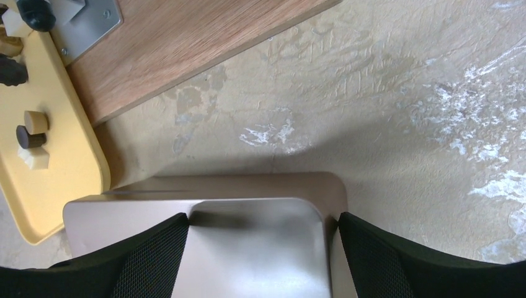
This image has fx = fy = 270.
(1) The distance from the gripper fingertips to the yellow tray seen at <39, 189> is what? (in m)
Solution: Approx. 0.341 metres.
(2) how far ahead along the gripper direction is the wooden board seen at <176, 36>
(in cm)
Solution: Approx. 13.1 centimetres.
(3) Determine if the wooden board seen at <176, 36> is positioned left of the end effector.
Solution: Yep.
